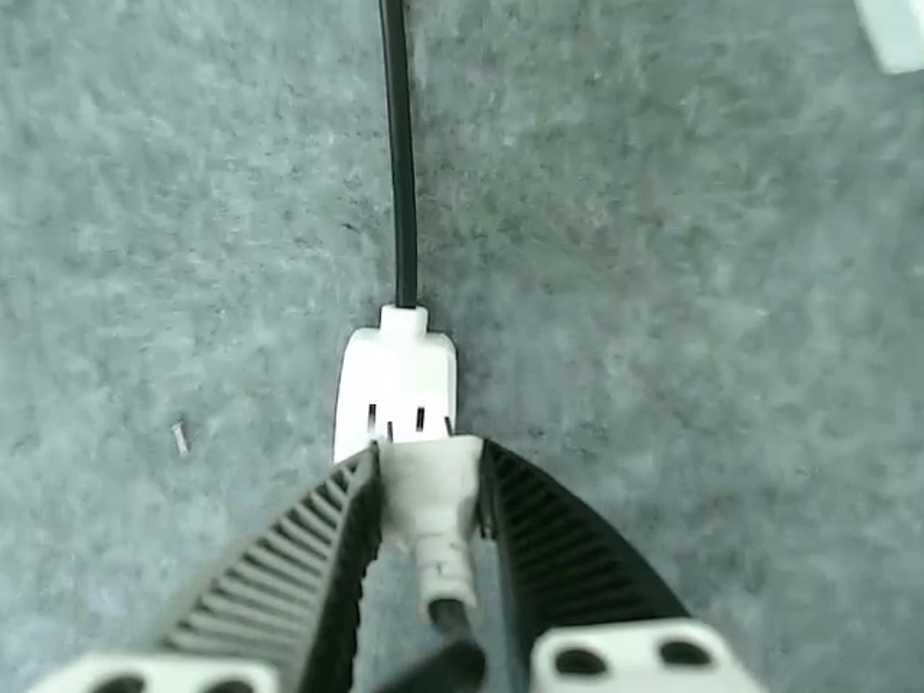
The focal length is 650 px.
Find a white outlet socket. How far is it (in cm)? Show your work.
Position in the image: (399, 368)
Endpoints: (340, 382), (455, 388)
Span in the image = √((455 - 340)² + (388 - 382)²) = 115 px
True span ≈ 2.9 cm
Distance from the camera = focal length · true span / span in the image = 650 · 2.9 / 115 = 16.4 cm
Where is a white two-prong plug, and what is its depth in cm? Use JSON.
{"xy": [429, 498], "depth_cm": 12.3}
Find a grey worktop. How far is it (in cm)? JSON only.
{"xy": [693, 289], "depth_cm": 17.9}
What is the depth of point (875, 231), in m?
0.18
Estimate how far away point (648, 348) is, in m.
0.18
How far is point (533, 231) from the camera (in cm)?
17.3
